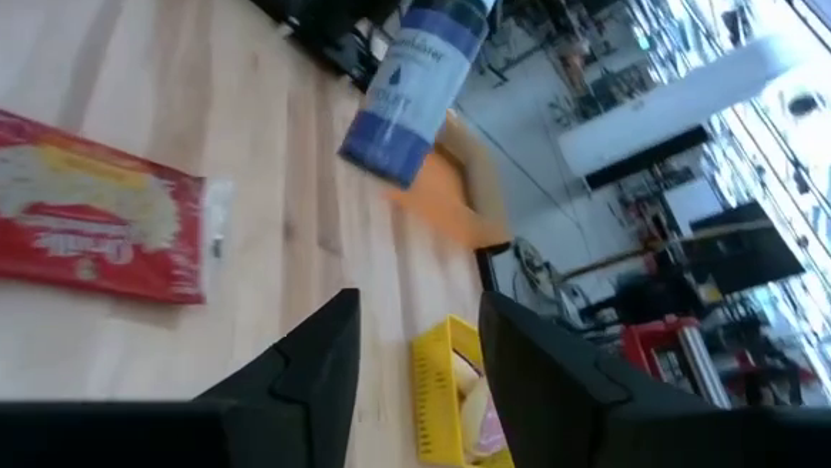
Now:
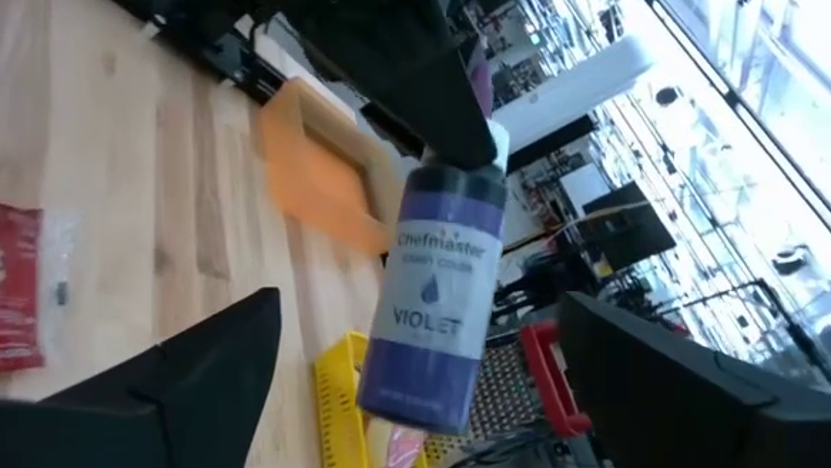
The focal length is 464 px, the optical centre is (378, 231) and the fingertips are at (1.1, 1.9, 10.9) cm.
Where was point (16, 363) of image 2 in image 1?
[186, 298]
